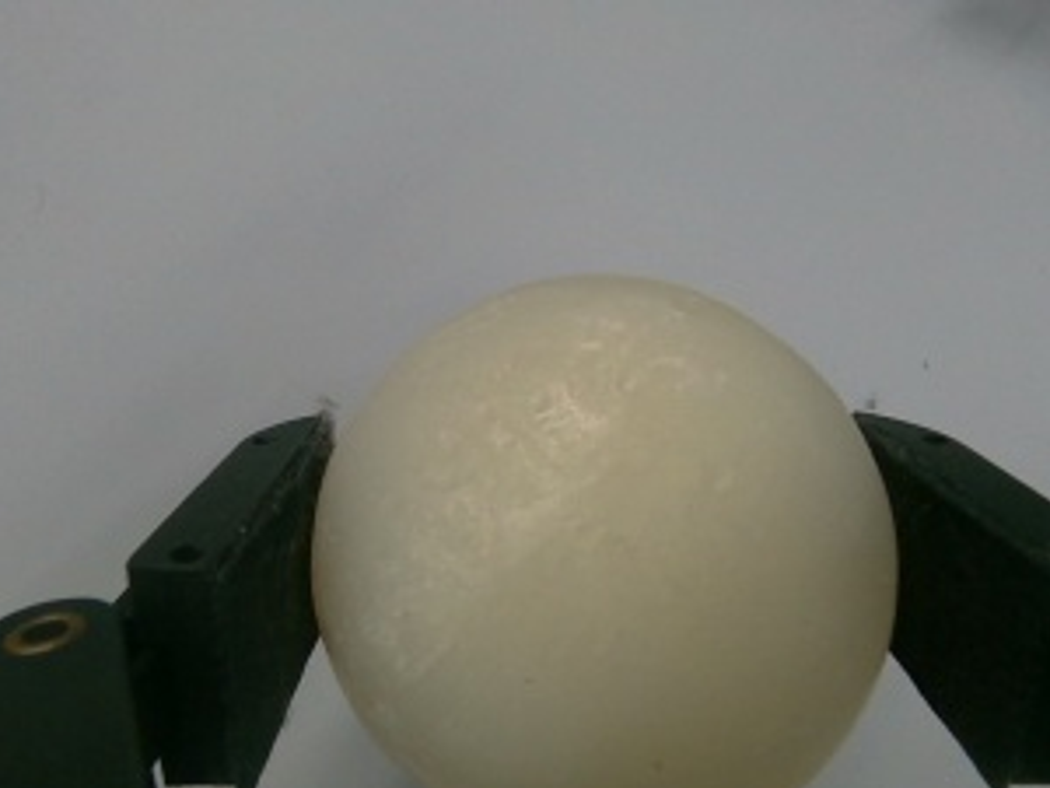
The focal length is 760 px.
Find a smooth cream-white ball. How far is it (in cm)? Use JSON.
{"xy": [607, 555], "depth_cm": 7.1}
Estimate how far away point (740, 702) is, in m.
0.07
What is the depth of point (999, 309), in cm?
18.3
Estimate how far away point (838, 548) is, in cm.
7.6
